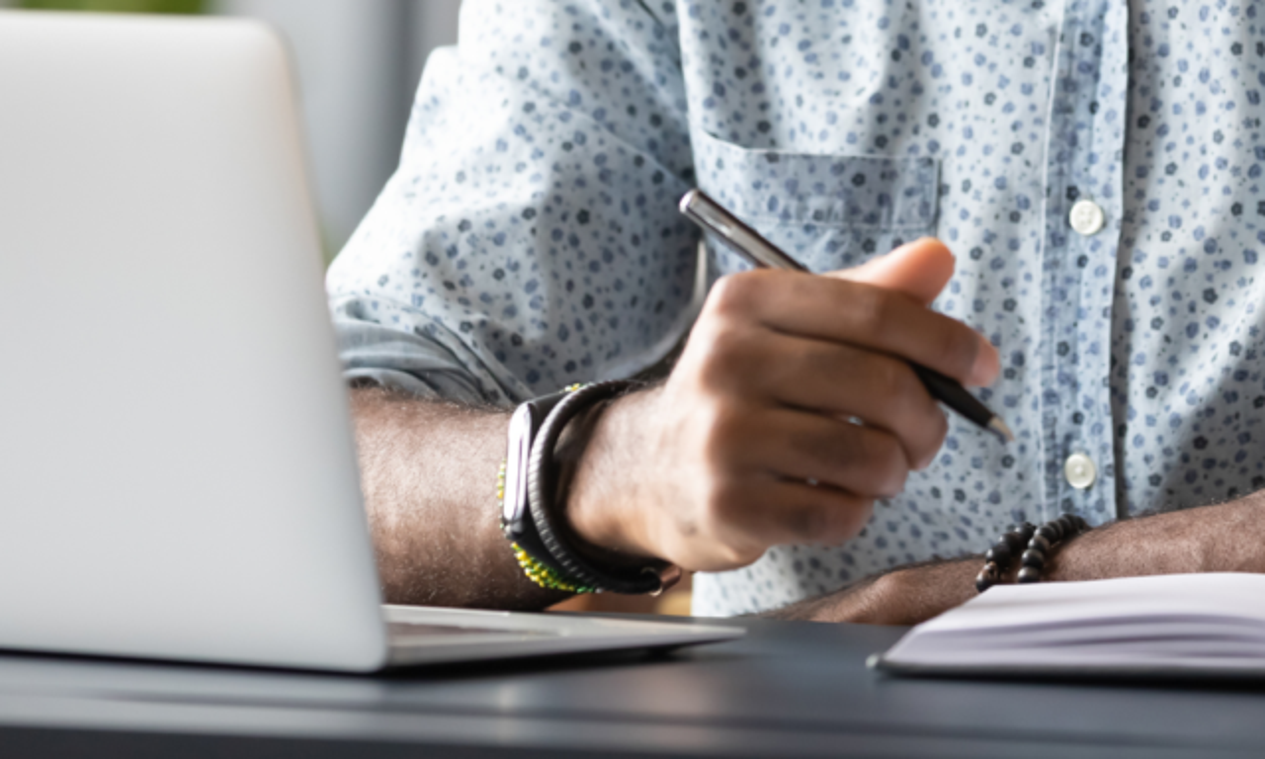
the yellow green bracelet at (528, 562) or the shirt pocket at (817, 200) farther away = shirt pocket
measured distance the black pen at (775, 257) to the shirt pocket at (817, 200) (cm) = 27
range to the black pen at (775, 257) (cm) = 52
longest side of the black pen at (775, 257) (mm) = 112
